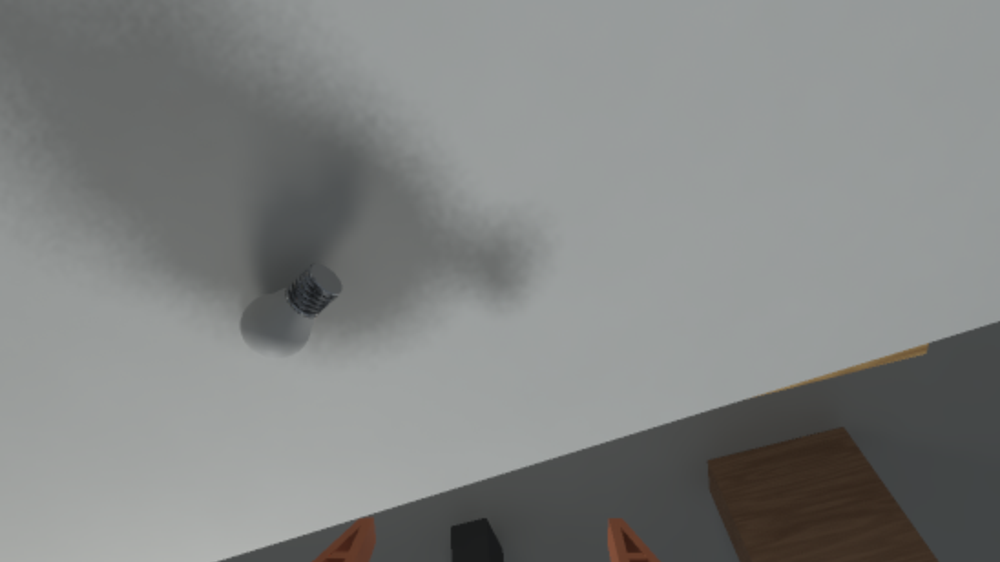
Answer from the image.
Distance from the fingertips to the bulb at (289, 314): 13.5 cm.
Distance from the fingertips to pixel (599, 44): 17.5 cm.
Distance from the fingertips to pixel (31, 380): 25.5 cm.
